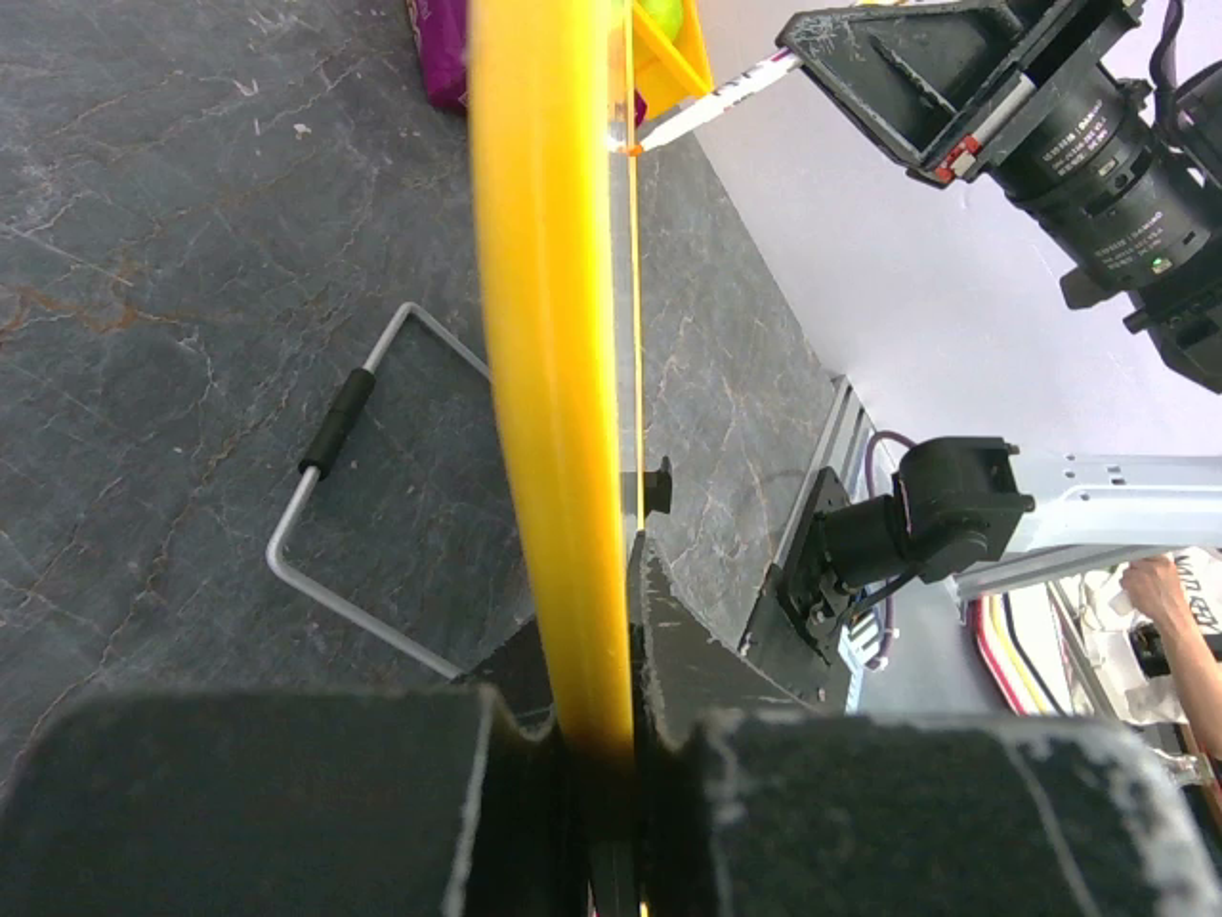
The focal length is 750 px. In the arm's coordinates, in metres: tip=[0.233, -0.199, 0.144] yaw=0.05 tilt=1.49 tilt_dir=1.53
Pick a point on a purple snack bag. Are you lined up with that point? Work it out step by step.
Purple snack bag: pixel (443, 94)
Going straight down, the gripper lands at: (279, 698)
Offset right in the image ≈ 0.003 m
Offset up in the image ≈ 0.316 m
Image right, in the arm's axes = (cos(yaw), sin(yaw)) = (cos(0.05), sin(0.05)) = (0.999, 0.050)
Image up, in the arm's axes = (-sin(yaw), cos(yaw)) = (-0.050, 0.999)
Move = offset right · image right + offset up · image up = 0.003 · (0.999, 0.050) + 0.316 · (-0.050, 0.999) = (-0.013, 0.316) m
Target = tip + move = (0.233, -0.199) + (-0.013, 0.316) = (0.220, 0.117) m
Length of the move = √((-0.013)² + 0.316²) = 0.316 m
Lined up (within 0.02 m)? 0.316 ≥ 0.02, so no
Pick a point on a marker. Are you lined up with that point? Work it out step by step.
Marker: pixel (783, 62)
Going straight down, the gripper lands at: (279, 698)
Offset right in the image ≈ 0.077 m
Offset up in the image ≈ 0.251 m
Image right, in the arm's axes = (cos(yaw), sin(yaw)) = (cos(0.05), sin(0.05)) = (0.999, 0.050)
Image up, in the arm's axes = (-sin(yaw), cos(yaw)) = (-0.050, 0.999)
Move = offset right · image right + offset up · image up = 0.077 · (0.999, 0.050) + 0.251 · (-0.050, 0.999) = (0.064, 0.255) m
Target = tip + move = (0.233, -0.199) + (0.064, 0.255) = (0.297, 0.056) m
Length of the move = √(0.064² + 0.255²) = 0.263 m
Lined up (within 0.02 m)? 0.263 ≥ 0.02, so no
